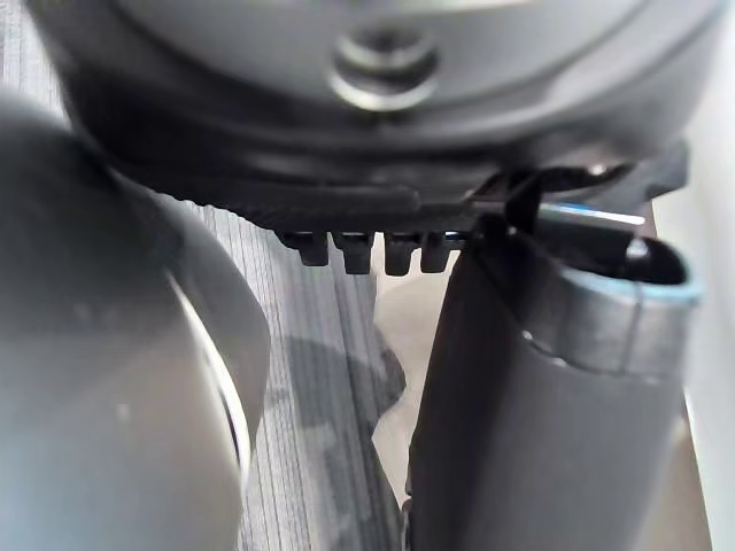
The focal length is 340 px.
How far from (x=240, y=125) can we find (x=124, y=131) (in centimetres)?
2.0

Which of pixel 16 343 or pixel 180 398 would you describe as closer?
pixel 16 343

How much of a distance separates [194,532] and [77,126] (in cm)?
8.7

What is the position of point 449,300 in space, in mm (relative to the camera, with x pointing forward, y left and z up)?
(71, -14, -1)

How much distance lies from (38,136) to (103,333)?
0.159 feet

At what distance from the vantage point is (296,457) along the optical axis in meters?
0.509

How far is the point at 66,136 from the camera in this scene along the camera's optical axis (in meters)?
0.080

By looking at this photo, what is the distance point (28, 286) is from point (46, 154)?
3.4 centimetres

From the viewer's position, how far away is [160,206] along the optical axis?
10.3cm

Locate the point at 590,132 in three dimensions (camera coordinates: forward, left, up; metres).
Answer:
(0.049, -0.030, 0.023)

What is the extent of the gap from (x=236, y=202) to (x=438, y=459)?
0.207 ft

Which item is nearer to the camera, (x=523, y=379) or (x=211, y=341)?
(x=523, y=379)

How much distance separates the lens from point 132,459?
0.072m

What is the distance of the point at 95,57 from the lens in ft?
0.151

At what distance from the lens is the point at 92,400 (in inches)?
2.71

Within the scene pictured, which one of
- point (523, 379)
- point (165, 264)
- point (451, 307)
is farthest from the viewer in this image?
point (165, 264)

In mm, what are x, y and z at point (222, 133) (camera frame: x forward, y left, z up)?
(52, 24, 25)

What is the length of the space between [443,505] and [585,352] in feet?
0.133

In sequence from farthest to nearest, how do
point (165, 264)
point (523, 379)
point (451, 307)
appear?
point (165, 264) > point (451, 307) > point (523, 379)

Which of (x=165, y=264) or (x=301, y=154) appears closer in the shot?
(x=301, y=154)

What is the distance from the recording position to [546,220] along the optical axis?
1.96 inches

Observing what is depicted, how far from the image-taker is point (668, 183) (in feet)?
0.160

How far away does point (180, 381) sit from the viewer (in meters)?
0.086
